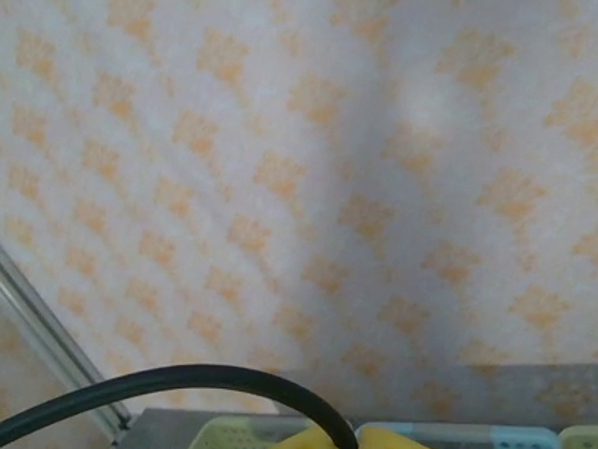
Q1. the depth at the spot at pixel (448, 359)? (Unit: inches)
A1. Approximately 24.2 in.

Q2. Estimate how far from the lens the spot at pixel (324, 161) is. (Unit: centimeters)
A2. Estimated at 54.0 cm.

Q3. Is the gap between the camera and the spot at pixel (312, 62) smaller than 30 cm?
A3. no

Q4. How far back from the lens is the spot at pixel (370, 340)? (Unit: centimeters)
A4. Its depth is about 64.9 cm.

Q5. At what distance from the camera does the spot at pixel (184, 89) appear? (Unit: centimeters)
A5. Close to 56.3 cm.

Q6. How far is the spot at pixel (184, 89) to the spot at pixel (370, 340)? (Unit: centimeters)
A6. Around 33.3 cm, point to point.

